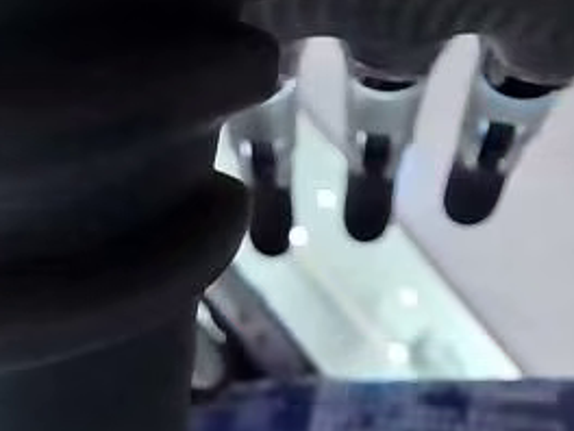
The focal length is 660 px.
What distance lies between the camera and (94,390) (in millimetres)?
70

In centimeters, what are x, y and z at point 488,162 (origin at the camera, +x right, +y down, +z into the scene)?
(4.9, -1.2, 16.1)

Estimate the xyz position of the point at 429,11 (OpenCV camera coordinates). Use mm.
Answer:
(20, -28, 96)

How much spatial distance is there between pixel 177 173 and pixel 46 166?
1.2 centimetres

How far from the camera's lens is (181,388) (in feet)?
0.263

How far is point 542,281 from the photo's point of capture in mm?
665

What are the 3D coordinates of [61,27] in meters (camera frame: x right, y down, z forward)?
(-0.017, -0.014, 0.054)

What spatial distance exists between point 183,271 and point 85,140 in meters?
0.014

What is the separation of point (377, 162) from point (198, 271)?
0.355ft

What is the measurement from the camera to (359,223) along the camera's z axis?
0.193 m

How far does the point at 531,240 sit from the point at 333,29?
611 millimetres

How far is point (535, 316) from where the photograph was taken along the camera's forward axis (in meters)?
0.676

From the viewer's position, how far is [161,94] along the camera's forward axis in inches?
2.33

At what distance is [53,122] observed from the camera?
54 mm

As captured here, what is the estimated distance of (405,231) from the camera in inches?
26.90

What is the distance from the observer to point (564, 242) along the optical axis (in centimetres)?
65.0
